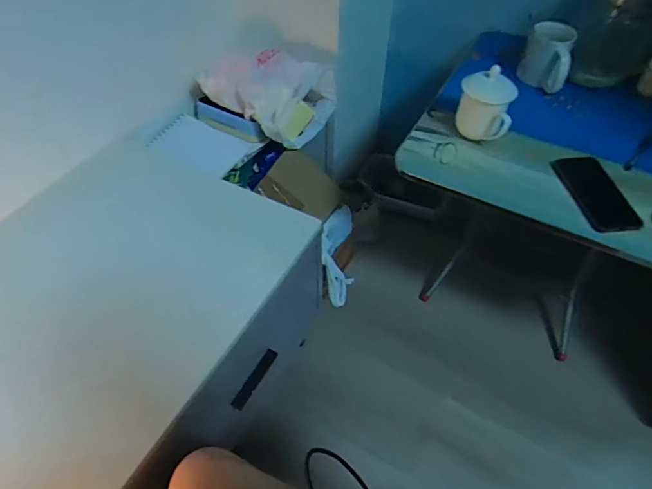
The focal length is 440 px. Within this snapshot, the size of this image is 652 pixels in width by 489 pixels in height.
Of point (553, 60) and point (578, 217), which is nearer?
point (578, 217)

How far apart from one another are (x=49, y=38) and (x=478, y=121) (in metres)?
0.850

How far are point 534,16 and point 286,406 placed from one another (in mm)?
974

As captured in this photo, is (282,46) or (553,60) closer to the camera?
(553,60)

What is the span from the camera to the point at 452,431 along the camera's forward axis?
1.001 m

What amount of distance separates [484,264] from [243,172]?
2.202ft

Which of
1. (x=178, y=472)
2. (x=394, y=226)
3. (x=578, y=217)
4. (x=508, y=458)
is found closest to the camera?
(x=178, y=472)

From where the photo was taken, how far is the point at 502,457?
0.974 m

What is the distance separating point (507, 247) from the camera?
1.090 meters

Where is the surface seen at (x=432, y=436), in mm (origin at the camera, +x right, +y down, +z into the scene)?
(241, 433, 1001)

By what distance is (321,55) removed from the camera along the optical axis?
98.4cm

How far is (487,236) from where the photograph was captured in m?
1.109

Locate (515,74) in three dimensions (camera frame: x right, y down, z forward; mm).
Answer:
(402, -361, 942)

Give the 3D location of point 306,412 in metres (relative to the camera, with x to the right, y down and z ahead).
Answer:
(-0.044, 0.381, 1.008)

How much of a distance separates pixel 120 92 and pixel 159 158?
0.157 metres

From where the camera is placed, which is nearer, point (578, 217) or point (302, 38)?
point (578, 217)

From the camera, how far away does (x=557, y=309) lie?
1150 mm

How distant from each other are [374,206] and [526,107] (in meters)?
0.474

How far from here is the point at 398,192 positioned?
150.3 centimetres

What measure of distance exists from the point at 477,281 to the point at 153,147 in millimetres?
909

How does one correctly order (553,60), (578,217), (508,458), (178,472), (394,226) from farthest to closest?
1. (394,226)
2. (508,458)
3. (553,60)
4. (578,217)
5. (178,472)

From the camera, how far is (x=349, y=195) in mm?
1342

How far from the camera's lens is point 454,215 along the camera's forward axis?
1.161 meters
